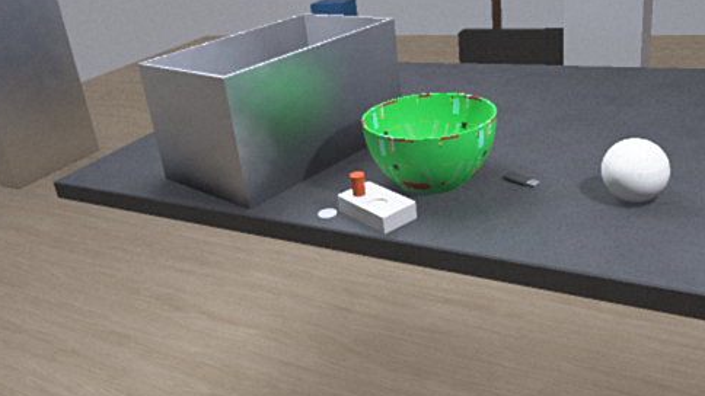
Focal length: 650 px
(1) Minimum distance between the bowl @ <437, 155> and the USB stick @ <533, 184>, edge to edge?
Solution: About 3.0 cm.
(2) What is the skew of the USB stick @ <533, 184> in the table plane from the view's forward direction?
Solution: About 36°.
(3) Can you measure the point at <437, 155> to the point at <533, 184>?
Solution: About 13.2 cm.
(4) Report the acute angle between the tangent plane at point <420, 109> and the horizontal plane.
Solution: About 82°.
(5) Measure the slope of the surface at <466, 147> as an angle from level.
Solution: About 81°.
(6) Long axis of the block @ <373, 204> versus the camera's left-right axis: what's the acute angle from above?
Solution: About 52°.
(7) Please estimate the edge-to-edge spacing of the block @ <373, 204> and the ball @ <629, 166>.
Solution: About 21.2 cm.
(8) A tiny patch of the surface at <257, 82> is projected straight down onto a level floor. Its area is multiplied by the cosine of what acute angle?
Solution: About 90°.
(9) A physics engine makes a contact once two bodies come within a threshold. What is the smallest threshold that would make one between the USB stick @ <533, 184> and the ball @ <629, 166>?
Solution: About 7.6 cm.
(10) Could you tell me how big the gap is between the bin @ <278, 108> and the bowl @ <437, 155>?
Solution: About 6.8 cm.
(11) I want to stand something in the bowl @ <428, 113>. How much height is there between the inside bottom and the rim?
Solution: About 8.3 cm.
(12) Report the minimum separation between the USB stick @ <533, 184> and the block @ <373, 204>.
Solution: About 13.8 cm.
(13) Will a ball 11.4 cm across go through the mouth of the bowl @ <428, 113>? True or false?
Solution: True.
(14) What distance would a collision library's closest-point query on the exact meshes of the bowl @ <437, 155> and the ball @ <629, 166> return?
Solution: About 12.8 cm.
